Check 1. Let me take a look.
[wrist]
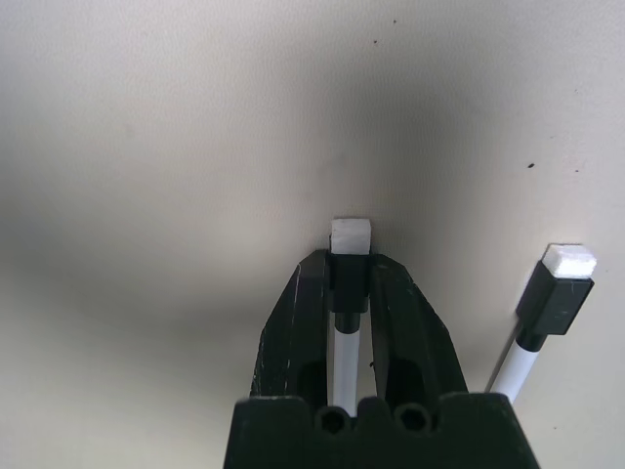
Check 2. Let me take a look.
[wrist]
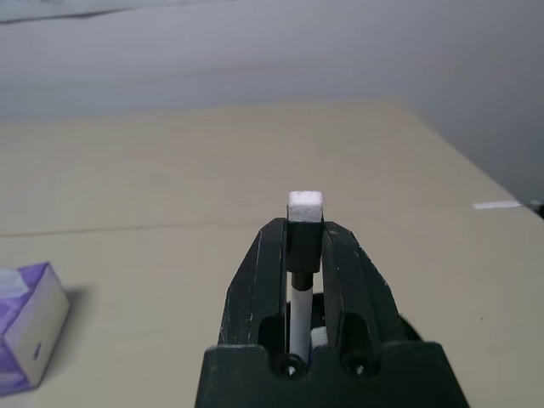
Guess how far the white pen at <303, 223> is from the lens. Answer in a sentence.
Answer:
The camera sees the white pen at <303, 223> at a depth of 11.2 cm.
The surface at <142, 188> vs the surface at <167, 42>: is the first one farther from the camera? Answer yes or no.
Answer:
no
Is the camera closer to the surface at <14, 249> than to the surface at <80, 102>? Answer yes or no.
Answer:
yes
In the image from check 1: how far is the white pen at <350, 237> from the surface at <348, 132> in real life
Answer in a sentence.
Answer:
The surface at <348, 132> and the white pen at <350, 237> are 3.1 cm apart.
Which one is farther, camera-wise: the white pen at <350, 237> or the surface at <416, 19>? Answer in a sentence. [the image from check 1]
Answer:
Between the white pen at <350, 237> and the surface at <416, 19>, the more distant from the lens is the white pen at <350, 237>.
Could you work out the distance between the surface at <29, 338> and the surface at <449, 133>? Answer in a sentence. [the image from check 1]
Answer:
The distance of the surface at <29, 338> from the surface at <449, 133> is about 16.8 cm.
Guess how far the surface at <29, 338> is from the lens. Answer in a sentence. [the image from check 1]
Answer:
The image puts the surface at <29, 338> at a depth of 14.9 cm.
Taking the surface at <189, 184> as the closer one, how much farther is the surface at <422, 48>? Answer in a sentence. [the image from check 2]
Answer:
Relative to the camera, the surface at <422, 48> is deeper than the surface at <189, 184> by 62.9 cm.
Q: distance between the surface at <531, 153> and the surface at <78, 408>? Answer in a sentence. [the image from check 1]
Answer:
From the surface at <531, 153> to the surface at <78, 408> it is 20.6 cm.
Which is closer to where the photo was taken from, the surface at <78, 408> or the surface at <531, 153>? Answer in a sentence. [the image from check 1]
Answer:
In the comparison between the surface at <78, 408> and the surface at <531, 153>, the closer to the camera is the surface at <531, 153>.
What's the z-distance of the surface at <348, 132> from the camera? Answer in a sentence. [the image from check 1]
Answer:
The distance from the camera to the surface at <348, 132> is 9.9 cm.
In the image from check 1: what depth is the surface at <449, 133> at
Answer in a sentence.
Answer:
The image puts the surface at <449, 133> at a depth of 9.8 cm.
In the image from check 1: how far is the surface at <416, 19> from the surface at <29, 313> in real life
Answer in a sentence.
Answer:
The estimated distance from the surface at <416, 19> to the surface at <29, 313> is 16.0 cm.
